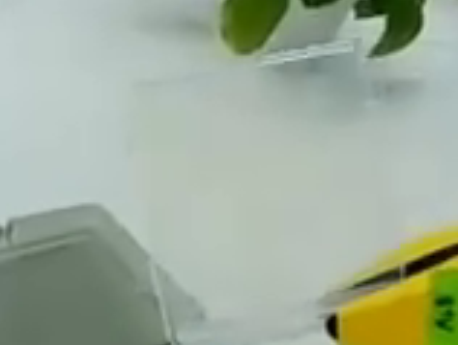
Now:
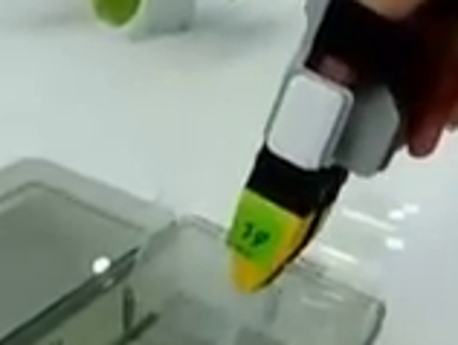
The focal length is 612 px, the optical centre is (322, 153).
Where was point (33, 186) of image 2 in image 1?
[87, 233]
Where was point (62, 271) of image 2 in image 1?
[82, 343]
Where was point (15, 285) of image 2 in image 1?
out of view
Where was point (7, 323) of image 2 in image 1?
out of view
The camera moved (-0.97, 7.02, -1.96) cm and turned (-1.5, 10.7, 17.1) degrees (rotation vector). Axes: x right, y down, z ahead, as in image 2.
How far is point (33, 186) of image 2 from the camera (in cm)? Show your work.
In image 1: (87, 233)
Lens distortion: too large to triangulate
Depth by eye ≈ 34.3 cm
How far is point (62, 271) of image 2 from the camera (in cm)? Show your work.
In image 1: (82, 343)
Lens distortion: too large to triangulate
Depth by eye ≈ 28.1 cm
